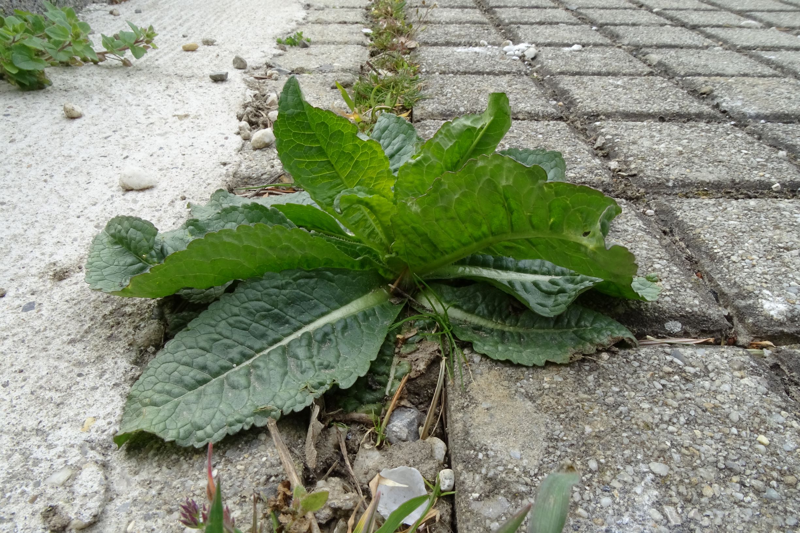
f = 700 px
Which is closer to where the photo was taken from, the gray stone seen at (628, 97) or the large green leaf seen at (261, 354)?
The large green leaf.

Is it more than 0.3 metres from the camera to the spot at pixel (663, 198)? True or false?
true

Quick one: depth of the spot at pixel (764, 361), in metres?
Estimated at 0.423 metres.

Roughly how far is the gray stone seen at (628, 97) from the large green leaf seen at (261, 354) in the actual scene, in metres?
Around 0.538 metres.

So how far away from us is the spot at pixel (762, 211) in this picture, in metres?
I'd say 0.547 metres.

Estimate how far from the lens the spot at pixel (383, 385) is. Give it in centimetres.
It's about 41.8 centimetres away.

